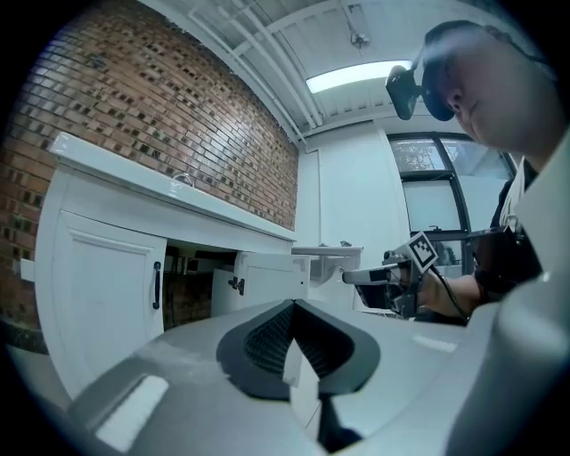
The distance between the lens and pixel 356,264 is 38.2 inches.
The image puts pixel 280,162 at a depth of 60.9 inches.
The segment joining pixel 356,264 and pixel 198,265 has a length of 43.1 inches.
